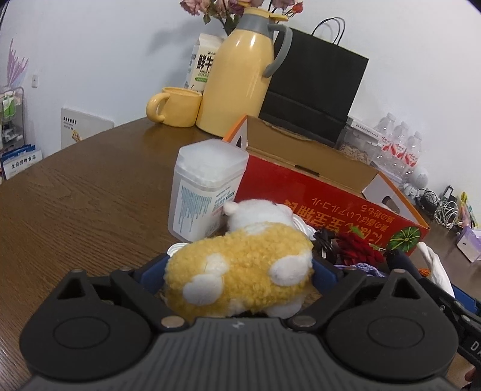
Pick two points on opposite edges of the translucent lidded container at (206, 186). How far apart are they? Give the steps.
Physical span ~ 4.8 cm
Edges: (173, 179), (228, 201)
Span in pixels = sqrt((228 - 173)**2 + (201 - 179)**2) = 59 px
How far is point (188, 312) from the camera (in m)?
0.105
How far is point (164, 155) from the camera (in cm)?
33.4
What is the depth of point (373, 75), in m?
0.531
